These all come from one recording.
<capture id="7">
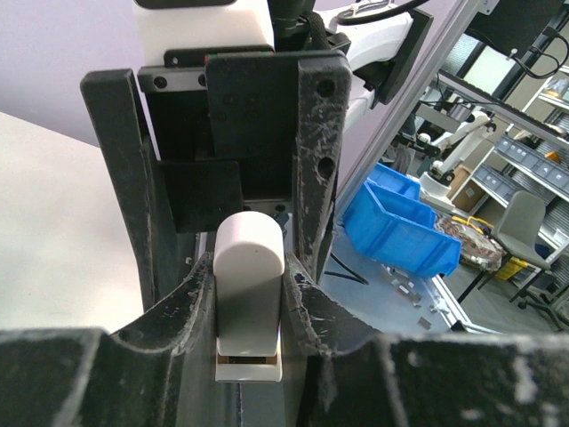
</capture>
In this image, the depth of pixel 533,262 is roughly 337.4 centimetres.
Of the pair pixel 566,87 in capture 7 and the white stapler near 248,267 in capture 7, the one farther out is pixel 566,87 in capture 7.
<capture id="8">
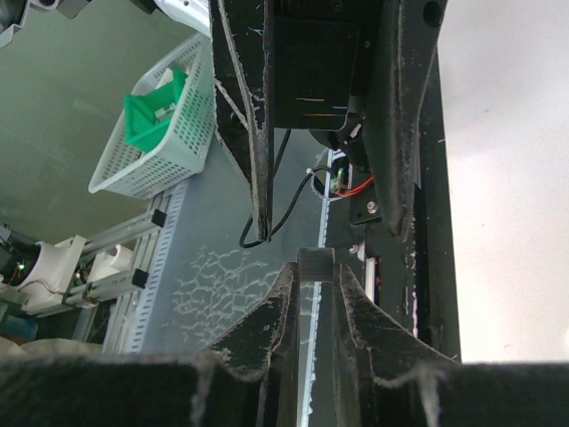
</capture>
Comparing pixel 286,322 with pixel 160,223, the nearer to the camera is pixel 286,322.
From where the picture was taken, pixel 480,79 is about 49.6 centimetres away.
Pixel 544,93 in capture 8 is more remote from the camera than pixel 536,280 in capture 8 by 7.9 centimetres.
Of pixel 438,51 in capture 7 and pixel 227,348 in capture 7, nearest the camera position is pixel 227,348 in capture 7.
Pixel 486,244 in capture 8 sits 39.5 centimetres from the camera.
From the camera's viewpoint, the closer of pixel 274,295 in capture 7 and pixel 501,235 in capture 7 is pixel 274,295 in capture 7.
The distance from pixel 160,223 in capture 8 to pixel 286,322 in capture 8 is 77.3 centimetres.
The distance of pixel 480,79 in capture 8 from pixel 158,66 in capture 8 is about 71.7 centimetres.
